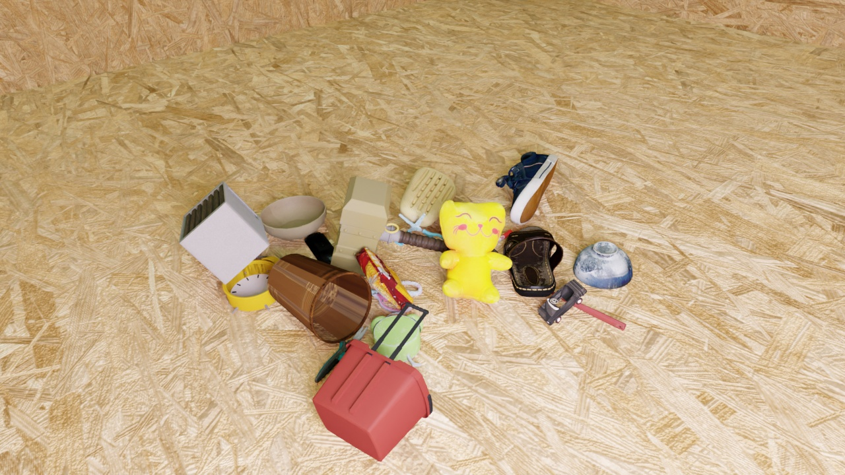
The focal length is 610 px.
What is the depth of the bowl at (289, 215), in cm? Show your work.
Opposite edges: (260, 217), (326, 210)
True size across the line of sight: about 15.2 cm
Apparent size = sqrt((326 - 260)^2 + (217 - 210)^2) = 66 px
Distance = focal length * true size / apparent size = 610 * 15.2 / 66 = 140.5 cm
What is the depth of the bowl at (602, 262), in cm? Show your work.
Opposite edges: (573, 266), (632, 266)
True size across the line of sight: about 11.6 cm
Apparent size = 632 - 573 = 59 px
Distance = focal length * true size / apparent size = 610 * 11.6 / 59 = 119.9 cm
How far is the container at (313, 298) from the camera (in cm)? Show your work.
Opposite edges: (267, 282), (367, 316)
True size across the line of sight: about 19.3 cm
Apparent size = sqrt((367 - 267)^2 + (316 - 282)^2) = 106 px
Distance = focal length * true size / apparent size = 610 * 19.3 / 106 = 111.1 cm
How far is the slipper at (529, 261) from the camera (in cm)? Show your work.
Opposite edges: (533, 226), (533, 296)
True size across the line of sight: about 13.9 cm
Apparent size = 296 - 226 = 70 px
Distance = focal length * true size / apparent size = 610 * 13.9 / 70 = 121.1 cm
